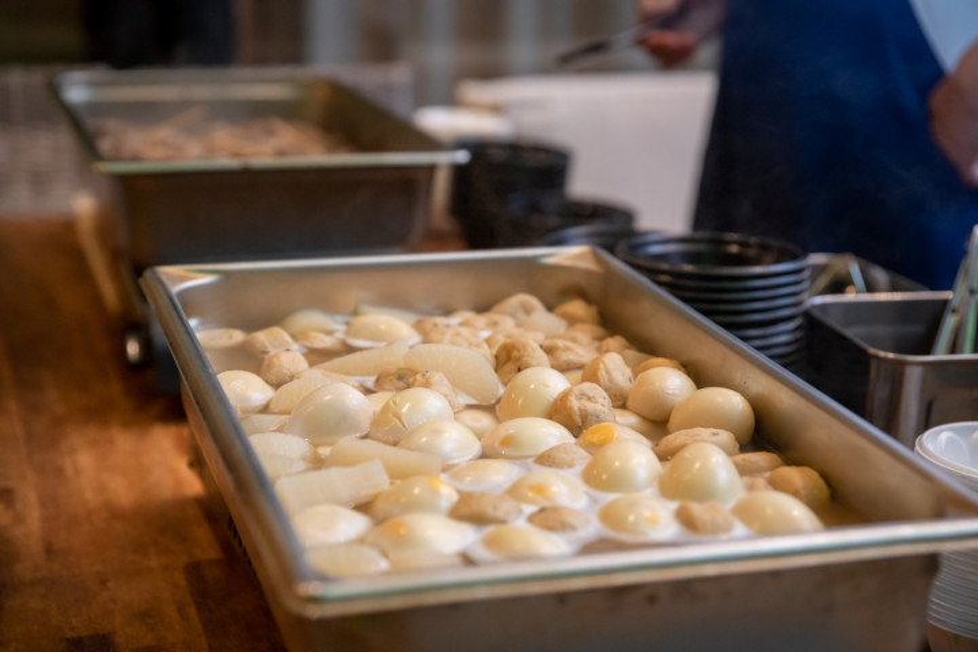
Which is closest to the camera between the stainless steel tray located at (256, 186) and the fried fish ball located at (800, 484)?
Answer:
The fried fish ball.
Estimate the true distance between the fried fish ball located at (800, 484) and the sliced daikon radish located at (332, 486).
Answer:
24.1 cm.
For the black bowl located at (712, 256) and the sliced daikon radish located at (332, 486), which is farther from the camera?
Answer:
The black bowl.
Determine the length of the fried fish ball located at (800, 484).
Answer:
3.3 cm.
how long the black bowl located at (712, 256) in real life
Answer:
13.8 cm.
